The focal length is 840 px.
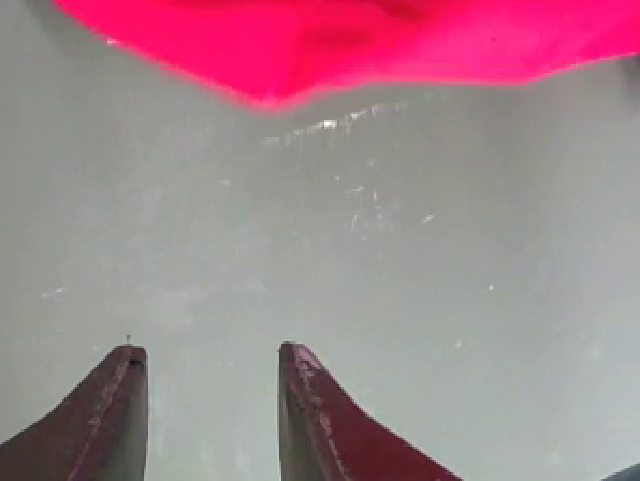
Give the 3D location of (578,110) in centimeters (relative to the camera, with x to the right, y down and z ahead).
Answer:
(8.6, -4.4, 29.8)

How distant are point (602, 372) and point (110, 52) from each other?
0.760ft

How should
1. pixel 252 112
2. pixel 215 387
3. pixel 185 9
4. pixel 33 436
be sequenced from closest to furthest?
pixel 33 436
pixel 185 9
pixel 252 112
pixel 215 387

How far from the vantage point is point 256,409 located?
282mm

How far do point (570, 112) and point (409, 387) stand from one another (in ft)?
0.36

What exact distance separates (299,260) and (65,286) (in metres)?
0.07

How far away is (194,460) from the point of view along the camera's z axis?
278mm

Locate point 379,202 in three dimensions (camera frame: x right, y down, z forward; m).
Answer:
(0.018, -0.012, 0.276)

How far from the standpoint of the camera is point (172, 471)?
27.6 centimetres

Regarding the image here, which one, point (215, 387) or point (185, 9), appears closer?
point (185, 9)

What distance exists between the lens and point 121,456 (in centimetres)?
10.3

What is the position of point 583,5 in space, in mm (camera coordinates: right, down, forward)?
(82, -74, 279)

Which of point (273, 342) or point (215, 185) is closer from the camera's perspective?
point (215, 185)

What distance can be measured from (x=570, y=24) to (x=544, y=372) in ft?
0.43

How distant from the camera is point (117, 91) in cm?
22.7

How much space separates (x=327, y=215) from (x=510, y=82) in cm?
7.4

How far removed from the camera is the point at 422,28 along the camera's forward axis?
0.836 feet

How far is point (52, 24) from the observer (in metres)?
0.21

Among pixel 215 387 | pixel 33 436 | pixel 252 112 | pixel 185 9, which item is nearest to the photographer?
pixel 33 436

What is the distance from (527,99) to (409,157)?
0.150 ft

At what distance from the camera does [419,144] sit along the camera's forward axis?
0.28 metres

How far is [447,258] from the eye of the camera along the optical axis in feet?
0.97

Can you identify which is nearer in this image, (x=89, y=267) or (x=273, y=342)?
(x=89, y=267)
